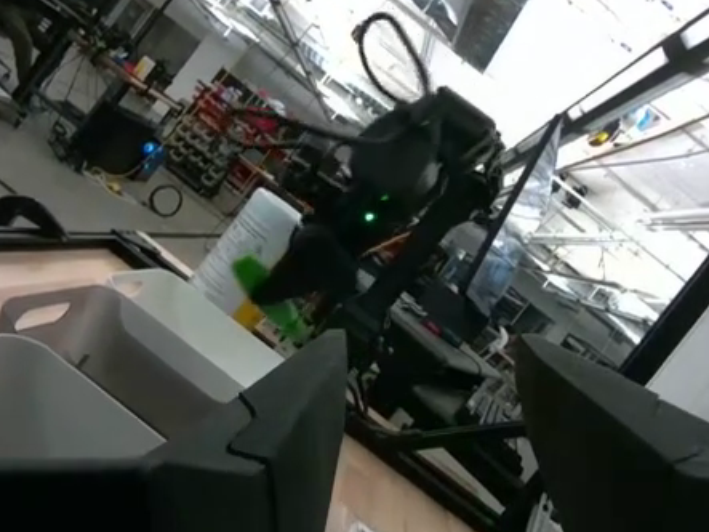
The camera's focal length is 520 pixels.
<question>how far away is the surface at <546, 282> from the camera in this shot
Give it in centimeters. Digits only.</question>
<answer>459.5</answer>
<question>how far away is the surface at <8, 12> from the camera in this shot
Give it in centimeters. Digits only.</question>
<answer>376.7</answer>
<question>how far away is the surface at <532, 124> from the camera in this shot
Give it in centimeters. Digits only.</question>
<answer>449.9</answer>
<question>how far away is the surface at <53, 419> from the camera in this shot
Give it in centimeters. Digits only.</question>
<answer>32.5</answer>
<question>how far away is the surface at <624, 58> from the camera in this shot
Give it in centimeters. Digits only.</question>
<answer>332.1</answer>
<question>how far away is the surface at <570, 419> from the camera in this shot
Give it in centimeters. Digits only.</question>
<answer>7.9</answer>
